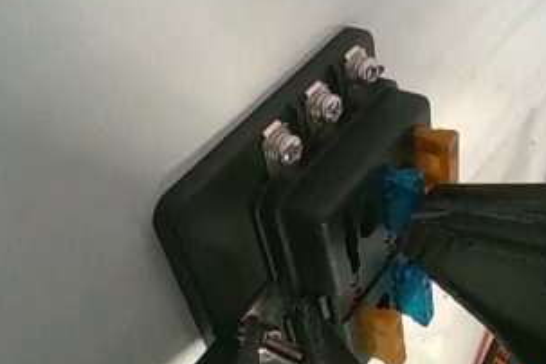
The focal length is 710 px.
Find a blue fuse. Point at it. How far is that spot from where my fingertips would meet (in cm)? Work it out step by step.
Where the fingertips would meet: pixel (252, 325), depth ≈ 15.0 cm
Blue fuse: pixel (402, 184), depth ≈ 15.0 cm
Ahead = object depth - fingertip depth = 15.0 - 15.0 = 0.0 cm
Right of the fingertips ≈ 3.2 cm
Down from the fingertips ≈ -3.0 cm
Distance = √(ahead² + right² + down²) = √(0.0² + 3.2² + (-3.0)²) = 4.4 cm
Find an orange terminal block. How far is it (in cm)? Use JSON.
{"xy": [382, 332], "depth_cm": 16.6}
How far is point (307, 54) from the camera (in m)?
0.151
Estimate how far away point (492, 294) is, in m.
0.138
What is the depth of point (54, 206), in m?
0.110
